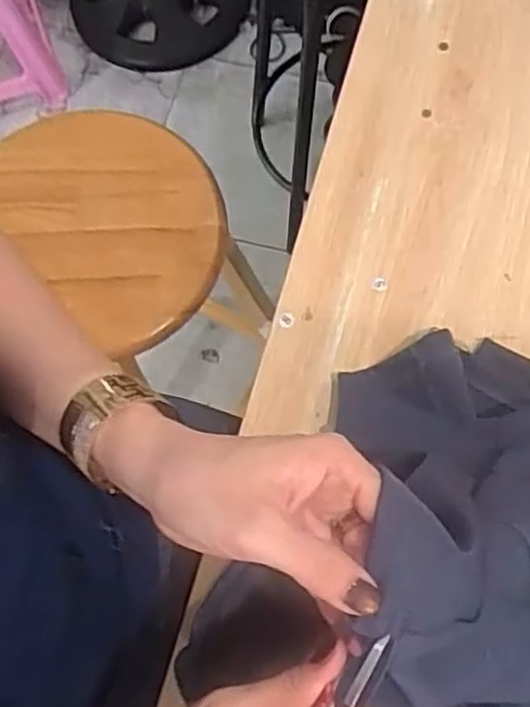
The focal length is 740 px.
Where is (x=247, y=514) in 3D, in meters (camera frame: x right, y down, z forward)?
(-0.007, 0.061, 0.277)

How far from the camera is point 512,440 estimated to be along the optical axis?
454 millimetres

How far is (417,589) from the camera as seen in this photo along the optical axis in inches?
11.06

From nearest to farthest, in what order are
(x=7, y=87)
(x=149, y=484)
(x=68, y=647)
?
(x=149, y=484) → (x=68, y=647) → (x=7, y=87)

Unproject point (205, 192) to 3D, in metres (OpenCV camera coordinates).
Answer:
(-0.059, -0.160, 0.787)

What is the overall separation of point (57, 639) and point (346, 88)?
0.463 meters

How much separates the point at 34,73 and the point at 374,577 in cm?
139.6

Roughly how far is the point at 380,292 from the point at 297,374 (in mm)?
90

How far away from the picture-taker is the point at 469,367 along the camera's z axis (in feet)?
1.737

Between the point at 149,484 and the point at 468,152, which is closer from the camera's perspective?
the point at 149,484

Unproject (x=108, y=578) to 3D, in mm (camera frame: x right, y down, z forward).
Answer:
(-92, 133, 430)

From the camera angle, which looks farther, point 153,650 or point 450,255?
point 450,255

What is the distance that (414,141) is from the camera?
605 mm

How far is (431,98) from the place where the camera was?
2.005ft

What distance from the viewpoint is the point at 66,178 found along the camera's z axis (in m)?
0.799

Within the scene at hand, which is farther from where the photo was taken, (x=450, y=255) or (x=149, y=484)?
(x=450, y=255)

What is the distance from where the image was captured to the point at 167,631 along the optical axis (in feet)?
1.552

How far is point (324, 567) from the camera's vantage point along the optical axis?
0.901 feet

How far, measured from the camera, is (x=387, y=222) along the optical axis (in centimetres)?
58.2

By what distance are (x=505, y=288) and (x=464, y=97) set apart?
6.43 inches

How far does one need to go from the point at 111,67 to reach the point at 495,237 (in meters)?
1.230

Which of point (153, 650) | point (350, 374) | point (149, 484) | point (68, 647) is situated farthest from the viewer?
point (350, 374)

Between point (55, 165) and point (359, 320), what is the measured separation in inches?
16.47
